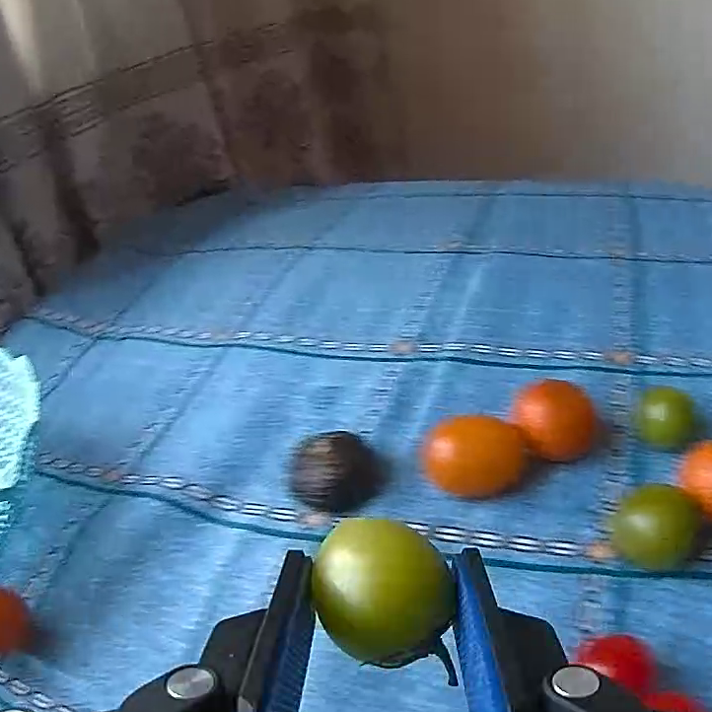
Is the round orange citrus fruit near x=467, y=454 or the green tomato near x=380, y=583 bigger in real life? The round orange citrus fruit
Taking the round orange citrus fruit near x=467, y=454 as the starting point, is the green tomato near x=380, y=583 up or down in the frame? Down
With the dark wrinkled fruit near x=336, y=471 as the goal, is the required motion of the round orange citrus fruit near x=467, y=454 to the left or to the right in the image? Left
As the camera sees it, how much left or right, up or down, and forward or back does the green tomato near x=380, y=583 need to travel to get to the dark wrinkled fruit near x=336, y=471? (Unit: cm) Left: 2.0 cm, then up: 0.6 cm, then forward: 15.6 cm
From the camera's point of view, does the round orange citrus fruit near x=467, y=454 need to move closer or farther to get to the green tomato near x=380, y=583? Closer
